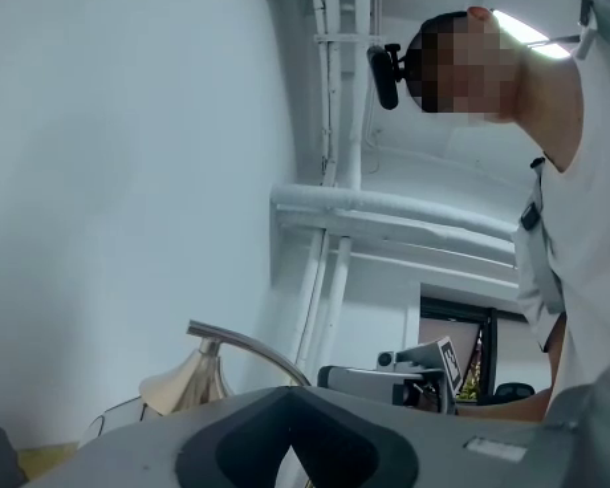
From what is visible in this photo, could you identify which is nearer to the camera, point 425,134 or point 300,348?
point 300,348

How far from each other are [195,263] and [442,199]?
2033mm

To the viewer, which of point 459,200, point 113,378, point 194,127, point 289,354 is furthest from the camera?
point 459,200

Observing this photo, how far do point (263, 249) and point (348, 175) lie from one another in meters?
0.766

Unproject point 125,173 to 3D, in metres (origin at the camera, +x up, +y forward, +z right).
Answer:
(0.181, 0.349, -0.399)

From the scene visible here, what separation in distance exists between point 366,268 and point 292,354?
0.815m

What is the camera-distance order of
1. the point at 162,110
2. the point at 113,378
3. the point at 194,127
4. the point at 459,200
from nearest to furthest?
the point at 113,378 < the point at 162,110 < the point at 194,127 < the point at 459,200

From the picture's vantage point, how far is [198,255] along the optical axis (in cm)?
65.5

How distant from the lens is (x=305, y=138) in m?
1.906

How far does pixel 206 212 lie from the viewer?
0.683 m

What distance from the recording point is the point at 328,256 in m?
1.411

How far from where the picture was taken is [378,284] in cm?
140.5

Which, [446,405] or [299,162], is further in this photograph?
[299,162]

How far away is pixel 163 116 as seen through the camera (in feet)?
1.404

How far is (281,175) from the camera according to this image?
1433 millimetres

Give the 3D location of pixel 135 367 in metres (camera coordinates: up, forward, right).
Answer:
(-0.331, 0.368, -0.466)

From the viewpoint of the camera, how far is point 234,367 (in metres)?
0.954

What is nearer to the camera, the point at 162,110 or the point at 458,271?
the point at 162,110

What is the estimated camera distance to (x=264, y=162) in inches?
44.40

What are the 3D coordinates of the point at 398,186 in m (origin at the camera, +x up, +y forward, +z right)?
(0.533, 1.762, 0.841)

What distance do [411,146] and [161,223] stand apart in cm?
242.9

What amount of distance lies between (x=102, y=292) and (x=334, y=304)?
3.663 ft

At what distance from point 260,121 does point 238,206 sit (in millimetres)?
513
